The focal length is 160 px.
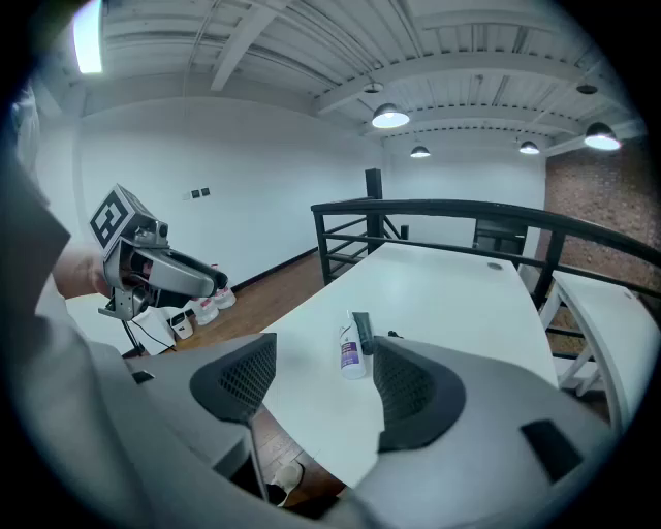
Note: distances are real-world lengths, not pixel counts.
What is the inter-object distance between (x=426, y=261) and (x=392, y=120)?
225.4 centimetres

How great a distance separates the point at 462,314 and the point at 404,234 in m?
3.336

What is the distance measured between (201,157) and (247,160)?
62.0cm

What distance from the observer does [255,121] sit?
5.646 ft

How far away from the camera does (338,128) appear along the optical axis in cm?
291.4

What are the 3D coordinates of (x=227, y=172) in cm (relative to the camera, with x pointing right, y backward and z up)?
(-130.3, -168.9, 113.7)

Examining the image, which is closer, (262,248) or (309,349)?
(309,349)

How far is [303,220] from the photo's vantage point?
9.051 ft

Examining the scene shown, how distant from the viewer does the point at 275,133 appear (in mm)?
1999

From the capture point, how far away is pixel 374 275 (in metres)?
0.520

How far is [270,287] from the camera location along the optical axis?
2.089m

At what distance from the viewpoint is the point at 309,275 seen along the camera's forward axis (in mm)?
2309

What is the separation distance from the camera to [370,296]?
42.2 cm

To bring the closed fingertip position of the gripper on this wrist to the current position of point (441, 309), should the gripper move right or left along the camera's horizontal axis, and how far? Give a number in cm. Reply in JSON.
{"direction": "right", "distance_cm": 28.7}

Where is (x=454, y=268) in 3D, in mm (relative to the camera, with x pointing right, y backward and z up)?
(467, -474, -35)

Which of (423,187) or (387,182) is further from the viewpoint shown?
(387,182)

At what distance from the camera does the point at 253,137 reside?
1792mm

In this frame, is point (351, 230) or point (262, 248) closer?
point (262, 248)

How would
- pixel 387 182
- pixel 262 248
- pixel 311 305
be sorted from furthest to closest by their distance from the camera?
pixel 387 182, pixel 262 248, pixel 311 305

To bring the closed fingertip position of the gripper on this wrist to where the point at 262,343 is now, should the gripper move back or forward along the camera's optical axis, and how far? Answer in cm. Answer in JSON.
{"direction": "back", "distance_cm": 2.6}

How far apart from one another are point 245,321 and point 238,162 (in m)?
2.028

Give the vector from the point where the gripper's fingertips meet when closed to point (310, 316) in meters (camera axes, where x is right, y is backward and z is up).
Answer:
(-0.035, -0.270, -0.093)

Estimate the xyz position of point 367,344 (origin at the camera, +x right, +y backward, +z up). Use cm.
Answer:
(7.3, -25.7, -15.6)

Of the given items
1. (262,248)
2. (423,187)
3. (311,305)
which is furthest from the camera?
(423,187)

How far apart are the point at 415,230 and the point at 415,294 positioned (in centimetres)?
561.5

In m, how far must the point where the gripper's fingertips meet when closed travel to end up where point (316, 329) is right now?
0.254

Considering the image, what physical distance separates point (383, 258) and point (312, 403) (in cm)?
56.1
